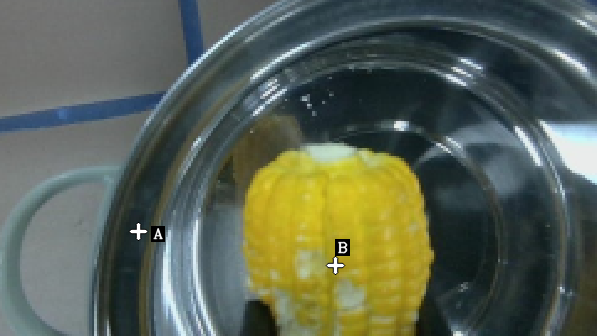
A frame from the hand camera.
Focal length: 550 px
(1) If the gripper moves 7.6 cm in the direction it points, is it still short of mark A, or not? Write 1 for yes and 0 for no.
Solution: 0
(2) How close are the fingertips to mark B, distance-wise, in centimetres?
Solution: 2.9 cm
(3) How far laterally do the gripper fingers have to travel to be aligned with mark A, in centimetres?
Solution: left: 6.8 cm
